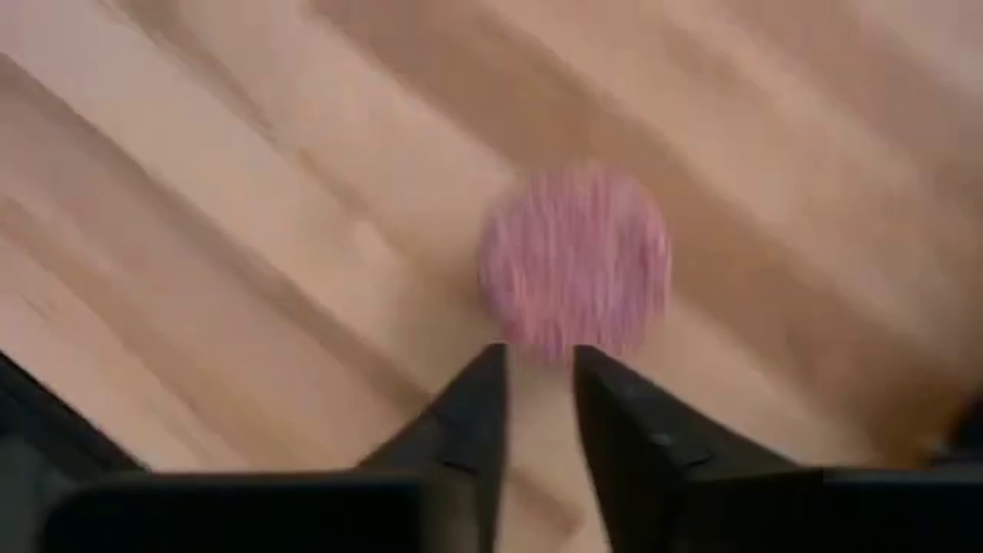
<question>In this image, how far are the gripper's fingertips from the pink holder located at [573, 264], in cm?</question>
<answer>~4.7 centimeters.</answer>
